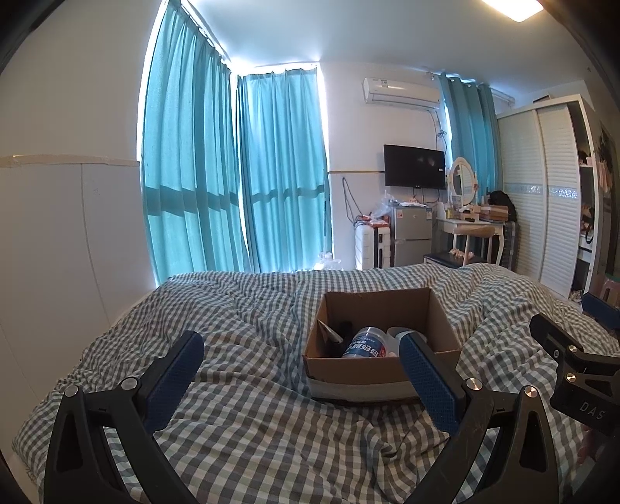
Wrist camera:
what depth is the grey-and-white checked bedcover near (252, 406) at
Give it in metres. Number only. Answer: 0.24
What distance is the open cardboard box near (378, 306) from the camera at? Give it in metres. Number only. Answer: 0.45
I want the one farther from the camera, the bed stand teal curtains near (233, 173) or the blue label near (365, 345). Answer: bed stand teal curtains
